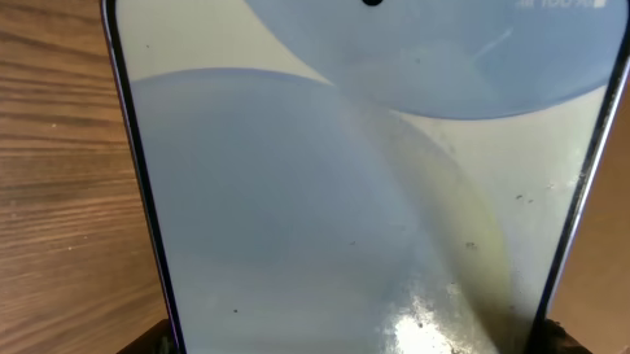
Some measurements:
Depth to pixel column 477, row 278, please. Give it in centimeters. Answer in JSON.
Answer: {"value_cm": 7.7}
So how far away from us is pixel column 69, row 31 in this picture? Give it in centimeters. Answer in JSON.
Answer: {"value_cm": 17.3}
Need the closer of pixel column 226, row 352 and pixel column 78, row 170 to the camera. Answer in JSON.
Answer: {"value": "pixel column 226, row 352"}
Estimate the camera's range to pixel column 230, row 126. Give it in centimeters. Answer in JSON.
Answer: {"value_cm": 7.1}
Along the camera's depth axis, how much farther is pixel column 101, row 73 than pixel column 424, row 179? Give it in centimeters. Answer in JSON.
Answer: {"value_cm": 12.0}
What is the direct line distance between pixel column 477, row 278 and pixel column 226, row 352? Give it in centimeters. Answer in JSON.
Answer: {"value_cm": 5.4}
